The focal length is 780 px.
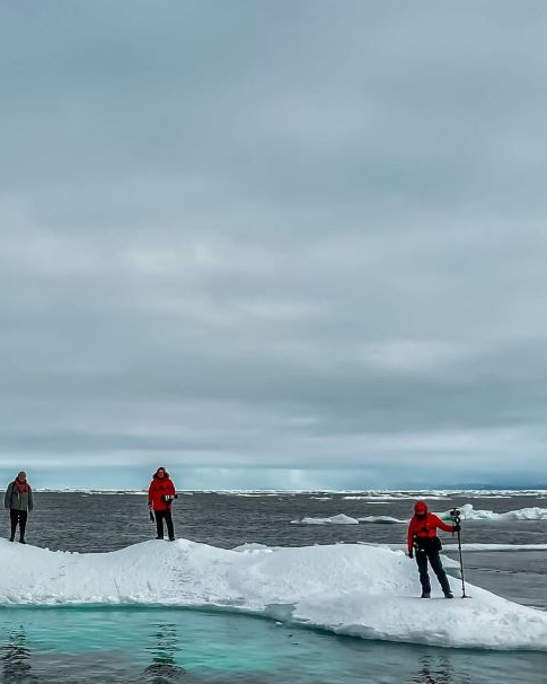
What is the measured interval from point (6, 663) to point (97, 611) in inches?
251

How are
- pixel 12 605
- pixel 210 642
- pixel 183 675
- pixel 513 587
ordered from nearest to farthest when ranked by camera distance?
1. pixel 183 675
2. pixel 210 642
3. pixel 12 605
4. pixel 513 587

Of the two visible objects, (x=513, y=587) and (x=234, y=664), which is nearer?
(x=234, y=664)

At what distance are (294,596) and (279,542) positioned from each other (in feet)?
121

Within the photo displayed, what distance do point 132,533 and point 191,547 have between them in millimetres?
46401

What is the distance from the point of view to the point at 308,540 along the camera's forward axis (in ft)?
194

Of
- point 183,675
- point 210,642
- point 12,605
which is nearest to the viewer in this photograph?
point 183,675

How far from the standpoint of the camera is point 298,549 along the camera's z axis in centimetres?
2277

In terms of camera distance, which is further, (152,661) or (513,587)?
(513,587)

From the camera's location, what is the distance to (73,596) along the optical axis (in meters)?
21.8

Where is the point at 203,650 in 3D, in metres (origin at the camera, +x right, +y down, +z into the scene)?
(-1.53, 6.76, 16.83)

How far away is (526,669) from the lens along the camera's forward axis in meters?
15.8

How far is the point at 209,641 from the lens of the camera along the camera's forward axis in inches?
699

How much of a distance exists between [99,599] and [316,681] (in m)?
9.43

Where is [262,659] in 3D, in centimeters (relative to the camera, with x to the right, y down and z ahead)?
(-24, 663, 1607)

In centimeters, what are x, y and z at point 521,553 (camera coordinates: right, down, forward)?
(1531, 1313, 4827)

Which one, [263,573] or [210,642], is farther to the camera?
[263,573]

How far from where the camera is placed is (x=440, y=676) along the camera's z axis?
591 inches

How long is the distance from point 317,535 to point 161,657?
166 feet

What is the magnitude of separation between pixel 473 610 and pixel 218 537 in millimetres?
46109

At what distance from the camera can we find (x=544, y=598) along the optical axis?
27687mm

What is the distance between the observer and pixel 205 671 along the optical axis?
15098 mm

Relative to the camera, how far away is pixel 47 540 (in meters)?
57.4
